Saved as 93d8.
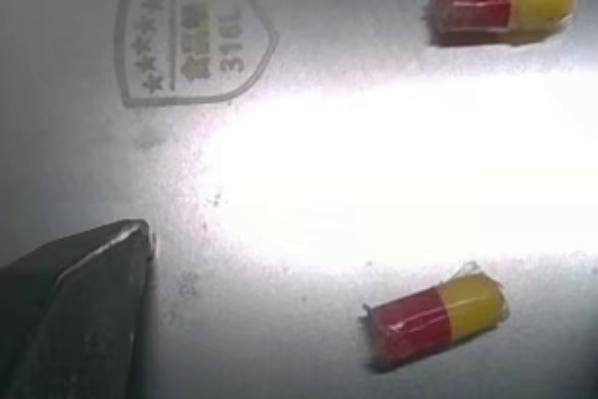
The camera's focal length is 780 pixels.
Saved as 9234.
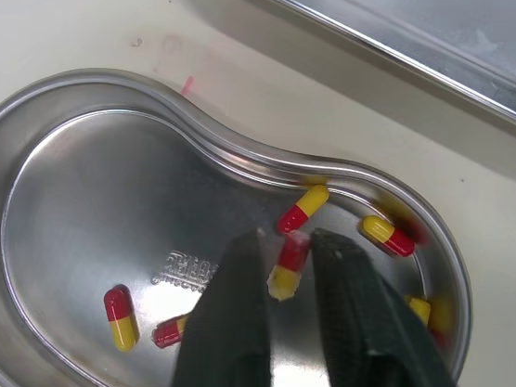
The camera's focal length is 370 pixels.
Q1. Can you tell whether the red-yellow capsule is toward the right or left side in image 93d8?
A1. right

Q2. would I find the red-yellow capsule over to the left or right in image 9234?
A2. left

